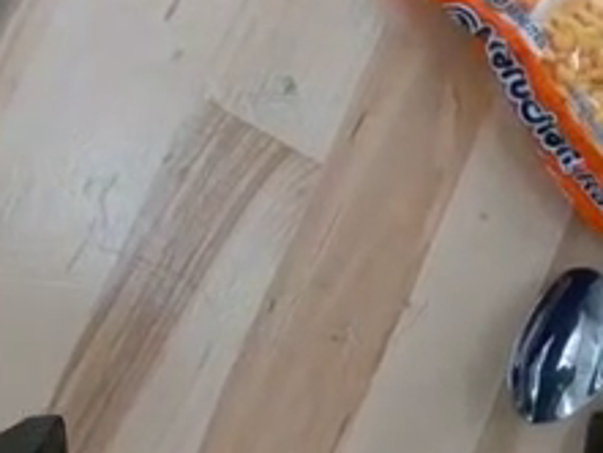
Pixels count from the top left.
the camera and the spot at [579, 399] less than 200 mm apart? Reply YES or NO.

NO

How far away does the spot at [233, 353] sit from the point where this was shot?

9.9 in

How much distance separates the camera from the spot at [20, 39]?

9.1 in

